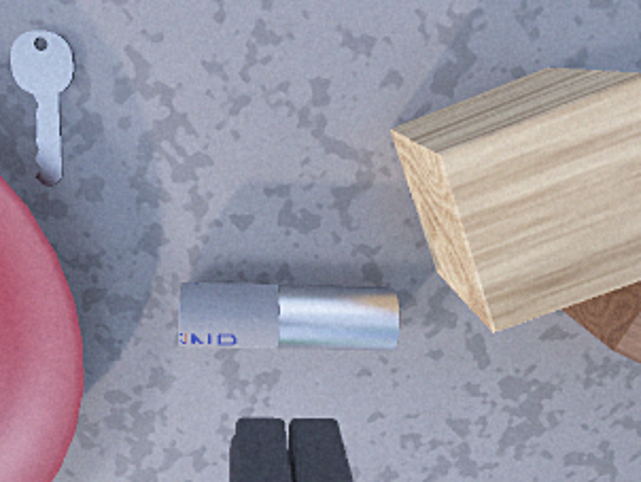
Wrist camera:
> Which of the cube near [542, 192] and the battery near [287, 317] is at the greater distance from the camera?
The battery, I'd say.
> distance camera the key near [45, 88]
Estimated at 19.4 centimeters.
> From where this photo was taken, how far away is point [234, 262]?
22.0 centimeters.
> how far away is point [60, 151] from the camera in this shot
The depth is 20.0 centimeters.
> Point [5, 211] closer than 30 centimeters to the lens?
yep
